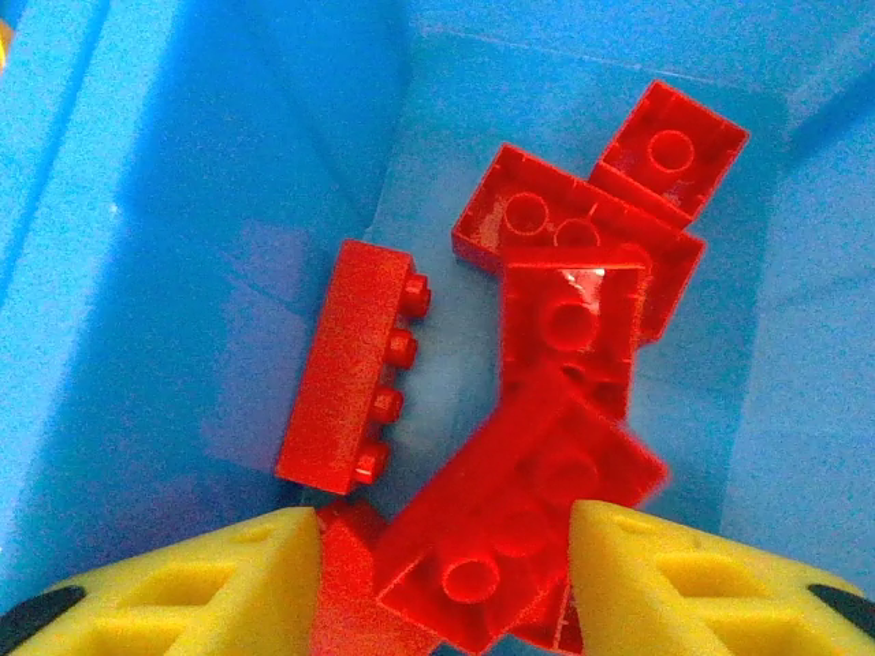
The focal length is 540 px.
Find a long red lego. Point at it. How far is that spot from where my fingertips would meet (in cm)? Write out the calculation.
Where the fingertips would meet: at (445, 530), depth ≈ 9.3 cm
Long red lego: at (332, 451), depth ≈ 13.3 cm
Ahead = object depth − fingertip depth = 13.3 − 9.3 = 4.0 cm
Right of the fingertips ≈ -2.8 cm
Down from the fingertips ≈ -0.5 cm
Straight-line distance = √(ahead² + right² + down²) = √(4.0² + (-2.8)² + (-0.5)²) = 4.9 cm
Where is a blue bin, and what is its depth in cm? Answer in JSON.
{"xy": [196, 146], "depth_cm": 7.6}
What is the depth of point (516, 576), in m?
0.118
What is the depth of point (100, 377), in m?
0.067
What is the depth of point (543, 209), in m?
0.146
